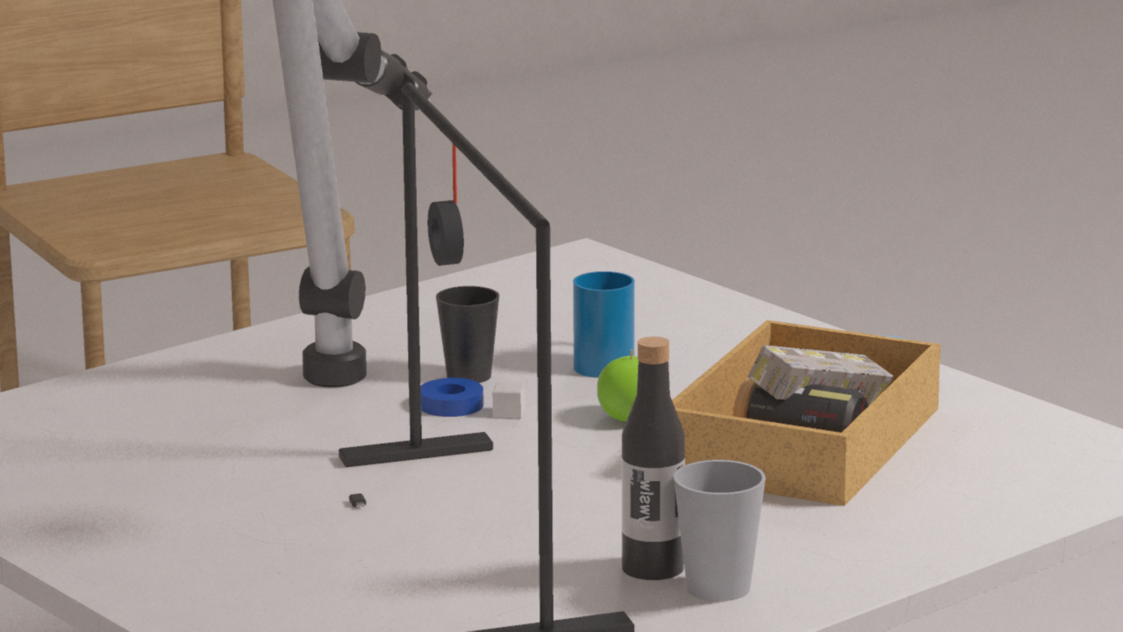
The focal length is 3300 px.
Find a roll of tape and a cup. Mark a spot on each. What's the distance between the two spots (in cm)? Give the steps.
Roll of tape: at (445, 233), depth ~ 317.3 cm
Cup: at (468, 330), depth ~ 363.8 cm
Difference in the image plane ~ 9.6 cm
Depth difference = 363.8 - 317.3 = 46.5 cm
Distance = sqrt(difference in the image plane**2 + depth difference**2) = sqrt(9.6**2 + 46.5**2) = 47.5 cm
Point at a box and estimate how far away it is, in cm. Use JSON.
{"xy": [817, 369], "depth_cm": 342.6}
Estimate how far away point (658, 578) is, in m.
3.153
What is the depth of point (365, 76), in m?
3.584
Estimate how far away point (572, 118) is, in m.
6.919
